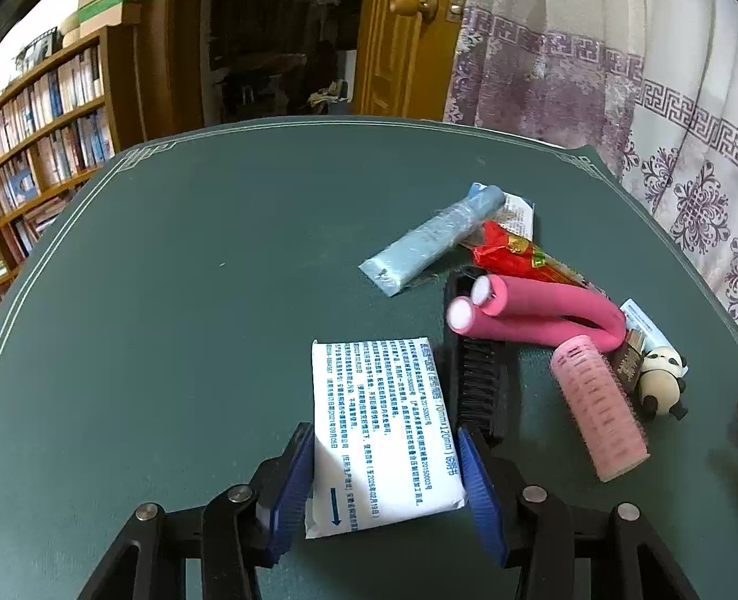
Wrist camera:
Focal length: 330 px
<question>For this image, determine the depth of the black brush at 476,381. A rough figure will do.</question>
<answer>~5 in.</answer>
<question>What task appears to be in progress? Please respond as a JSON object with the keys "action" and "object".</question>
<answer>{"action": "grasping", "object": "white packet with blue printed text"}</answer>
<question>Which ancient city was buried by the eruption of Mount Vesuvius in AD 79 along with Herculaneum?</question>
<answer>Pompeii</answer>
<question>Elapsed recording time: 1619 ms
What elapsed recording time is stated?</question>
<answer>The stated elapsed recording time is 1619 ms.</answer>
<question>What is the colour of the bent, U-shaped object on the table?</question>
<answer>Pink</answer>
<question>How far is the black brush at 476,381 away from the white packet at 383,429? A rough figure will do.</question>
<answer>~2 in.</answer>
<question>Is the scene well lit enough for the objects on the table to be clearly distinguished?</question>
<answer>Yes, it is adequately lit</answer>
